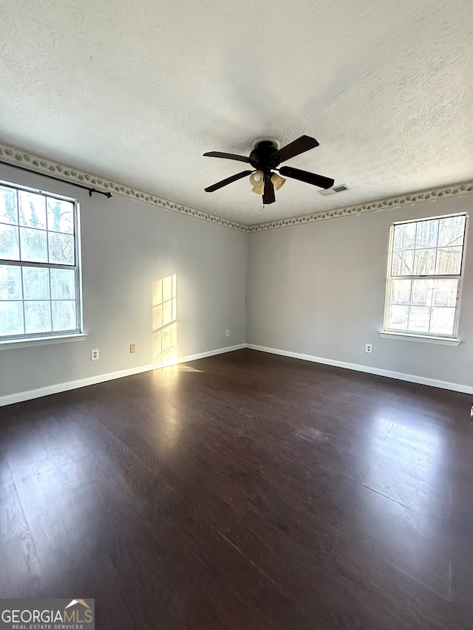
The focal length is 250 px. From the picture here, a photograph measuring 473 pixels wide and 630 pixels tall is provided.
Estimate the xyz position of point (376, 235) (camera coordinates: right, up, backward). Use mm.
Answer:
(2008, 1134, -3625)

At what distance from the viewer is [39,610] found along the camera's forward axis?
3.08 ft

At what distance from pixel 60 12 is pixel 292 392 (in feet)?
11.0

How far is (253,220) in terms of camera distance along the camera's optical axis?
4684mm

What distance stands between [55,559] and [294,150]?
2.66 meters

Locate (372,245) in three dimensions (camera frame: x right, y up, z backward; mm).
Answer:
(1976, 1007, -3664)

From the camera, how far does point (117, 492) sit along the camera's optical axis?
1484 millimetres

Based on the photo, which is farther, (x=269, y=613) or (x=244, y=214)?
(x=244, y=214)

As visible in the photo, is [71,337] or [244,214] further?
[244,214]

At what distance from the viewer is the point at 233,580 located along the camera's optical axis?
1038mm

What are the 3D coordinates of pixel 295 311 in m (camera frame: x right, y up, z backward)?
(1.07, 0.07, -4.54)

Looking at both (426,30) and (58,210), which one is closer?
(426,30)

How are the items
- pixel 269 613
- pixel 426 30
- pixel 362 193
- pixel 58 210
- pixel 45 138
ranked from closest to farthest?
pixel 269 613
pixel 426 30
pixel 45 138
pixel 58 210
pixel 362 193

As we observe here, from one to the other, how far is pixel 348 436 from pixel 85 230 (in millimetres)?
3504

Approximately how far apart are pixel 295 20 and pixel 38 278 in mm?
3067

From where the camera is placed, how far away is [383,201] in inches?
139

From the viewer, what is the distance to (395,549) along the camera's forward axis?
1.18 meters

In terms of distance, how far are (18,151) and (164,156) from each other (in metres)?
1.41

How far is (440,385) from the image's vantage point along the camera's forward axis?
127 inches

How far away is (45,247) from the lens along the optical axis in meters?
2.78

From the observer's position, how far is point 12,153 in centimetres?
245

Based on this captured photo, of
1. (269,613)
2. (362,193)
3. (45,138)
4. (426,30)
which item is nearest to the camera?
(269,613)

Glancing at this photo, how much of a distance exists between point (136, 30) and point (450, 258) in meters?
3.79
